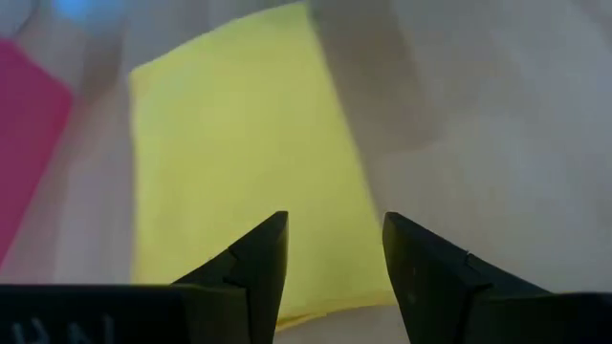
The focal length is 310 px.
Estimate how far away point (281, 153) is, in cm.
19.9
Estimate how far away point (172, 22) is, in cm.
28.0
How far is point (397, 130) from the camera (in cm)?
18.3
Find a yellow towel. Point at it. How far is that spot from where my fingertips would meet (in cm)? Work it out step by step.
Where the fingertips would meet: pixel (337, 229), depth ≈ 11.0 cm
Yellow towel: pixel (247, 156), depth ≈ 20.4 cm
Ahead = object depth - fingertip depth = 20.4 - 11.0 = 9.4 cm
Right of the fingertips ≈ -5.1 cm
Down from the fingertips ≈ -3.2 cm
Total distance = √(ahead² + right² + down²) = √(9.4² + (-5.1)² + (-3.2)²) = 11.2 cm
